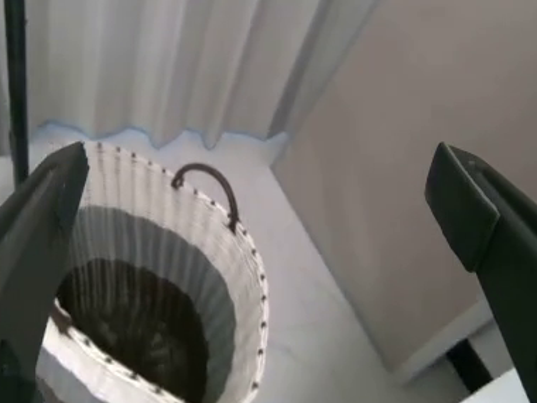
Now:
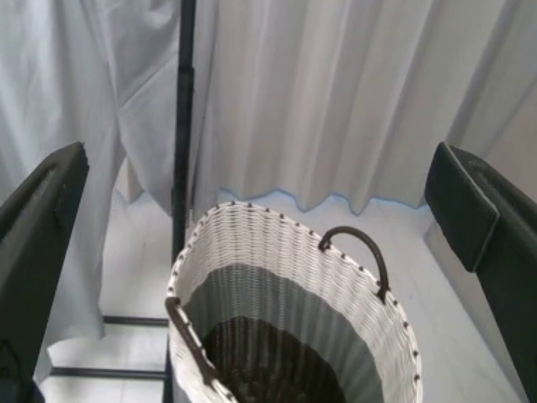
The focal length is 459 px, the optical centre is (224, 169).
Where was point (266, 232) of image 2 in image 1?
[118, 173]
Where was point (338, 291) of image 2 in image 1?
[192, 226]
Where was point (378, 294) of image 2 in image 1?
[228, 226]
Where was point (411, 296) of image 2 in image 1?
[260, 222]
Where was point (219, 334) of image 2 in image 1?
[76, 278]
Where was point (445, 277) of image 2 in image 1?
[288, 202]
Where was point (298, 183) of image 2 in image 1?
[151, 119]
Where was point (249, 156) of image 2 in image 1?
[98, 92]
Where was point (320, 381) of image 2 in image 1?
[178, 310]
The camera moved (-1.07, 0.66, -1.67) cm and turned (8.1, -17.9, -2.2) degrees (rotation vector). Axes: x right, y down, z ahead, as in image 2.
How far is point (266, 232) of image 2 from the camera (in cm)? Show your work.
In image 1: (118, 173)
Lens distortion: small
With the camera's turn undone = (118, 173) rotated by (-8.1, 17.9, 2.2) degrees = (262, 237)
Shift in y = 237 - 232 = 5 px, too small to triangulate
Depth ≈ 91.3 cm
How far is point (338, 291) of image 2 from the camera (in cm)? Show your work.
In image 1: (192, 226)
Lens distortion: small
With the camera's turn undone = (192, 226) rotated by (-8.1, 17.9, 2.2) degrees = (335, 298)
Shift in y = 298 - 291 = 7 px, too small to triangulate
Depth ≈ 83.5 cm
